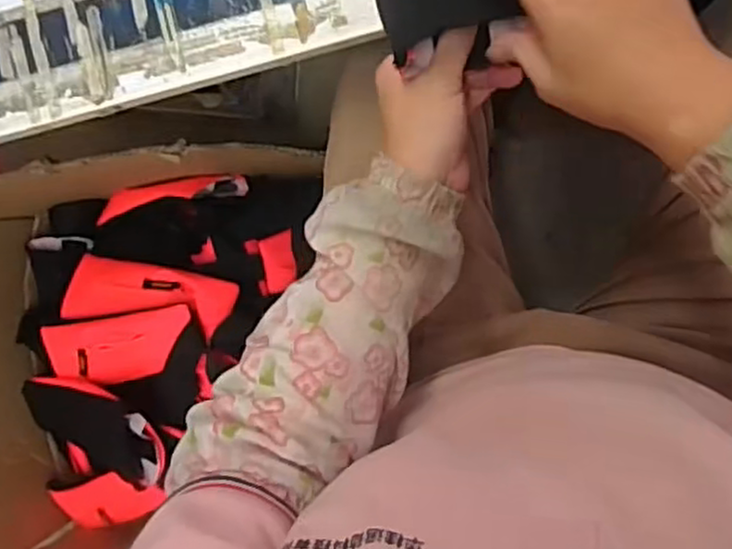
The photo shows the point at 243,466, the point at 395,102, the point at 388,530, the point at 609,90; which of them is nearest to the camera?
the point at 388,530

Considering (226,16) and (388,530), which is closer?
(388,530)

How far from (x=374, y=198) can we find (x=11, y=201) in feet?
2.338

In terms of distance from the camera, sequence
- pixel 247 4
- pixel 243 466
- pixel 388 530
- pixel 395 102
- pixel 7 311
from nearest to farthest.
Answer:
pixel 388 530
pixel 243 466
pixel 395 102
pixel 247 4
pixel 7 311

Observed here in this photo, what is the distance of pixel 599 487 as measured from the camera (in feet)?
0.960

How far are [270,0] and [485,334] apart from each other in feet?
0.943

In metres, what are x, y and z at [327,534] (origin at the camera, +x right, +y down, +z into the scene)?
(-0.016, 0.112, 0.300)

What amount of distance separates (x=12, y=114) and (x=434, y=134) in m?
0.314

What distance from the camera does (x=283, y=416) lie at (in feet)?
1.313

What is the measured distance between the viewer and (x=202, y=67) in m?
0.493

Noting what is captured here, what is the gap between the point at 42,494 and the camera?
1.026 meters

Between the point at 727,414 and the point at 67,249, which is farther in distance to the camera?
the point at 67,249

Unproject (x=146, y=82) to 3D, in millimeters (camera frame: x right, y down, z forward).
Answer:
(-153, -134, 502)

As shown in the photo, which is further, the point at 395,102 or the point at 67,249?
the point at 67,249

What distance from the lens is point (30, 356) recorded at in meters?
1.003

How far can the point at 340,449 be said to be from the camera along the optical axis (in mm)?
417

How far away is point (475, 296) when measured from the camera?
1.869 feet

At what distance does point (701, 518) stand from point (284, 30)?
386 millimetres

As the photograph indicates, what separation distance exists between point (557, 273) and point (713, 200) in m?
0.886

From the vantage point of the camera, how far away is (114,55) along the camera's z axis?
0.503 m

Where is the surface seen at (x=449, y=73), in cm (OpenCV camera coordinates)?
(5.2, -12.4, 42.9)

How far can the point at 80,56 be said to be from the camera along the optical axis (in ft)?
1.667

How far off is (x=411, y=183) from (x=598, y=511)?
0.222 meters
